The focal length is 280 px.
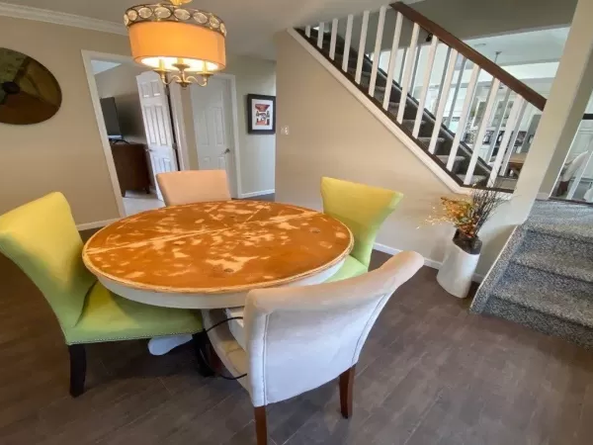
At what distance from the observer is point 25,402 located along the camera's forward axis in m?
1.26

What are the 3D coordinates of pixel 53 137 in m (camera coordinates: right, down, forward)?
(-2.58, -0.90, 2.87)

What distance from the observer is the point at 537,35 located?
376 cm

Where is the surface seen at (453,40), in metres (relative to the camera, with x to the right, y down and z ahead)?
(1.16, -1.36, 2.11)

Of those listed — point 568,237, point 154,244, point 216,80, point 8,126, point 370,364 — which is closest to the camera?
point 154,244

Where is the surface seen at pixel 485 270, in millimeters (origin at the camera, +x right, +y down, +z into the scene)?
(1567, 400, 2369)

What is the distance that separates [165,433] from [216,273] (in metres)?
0.76

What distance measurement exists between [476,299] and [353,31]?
11.7 ft

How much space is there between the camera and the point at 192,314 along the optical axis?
48.0 inches

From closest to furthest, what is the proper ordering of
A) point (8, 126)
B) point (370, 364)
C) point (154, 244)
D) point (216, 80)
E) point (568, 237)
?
point (154, 244) → point (370, 364) → point (568, 237) → point (8, 126) → point (216, 80)

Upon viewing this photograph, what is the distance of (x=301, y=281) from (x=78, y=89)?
340 centimetres

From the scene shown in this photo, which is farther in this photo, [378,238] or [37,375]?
[378,238]

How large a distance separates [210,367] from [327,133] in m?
2.53

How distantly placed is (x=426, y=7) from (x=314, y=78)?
153 cm

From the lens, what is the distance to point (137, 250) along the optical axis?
3.92 ft

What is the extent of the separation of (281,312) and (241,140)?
415 cm

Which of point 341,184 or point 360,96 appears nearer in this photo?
point 341,184

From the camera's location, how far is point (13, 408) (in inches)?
48.4

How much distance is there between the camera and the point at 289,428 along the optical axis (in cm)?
122

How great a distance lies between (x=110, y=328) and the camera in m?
1.13

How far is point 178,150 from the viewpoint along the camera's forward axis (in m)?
3.93

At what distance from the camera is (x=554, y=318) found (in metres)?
1.81

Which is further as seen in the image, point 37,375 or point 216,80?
point 216,80
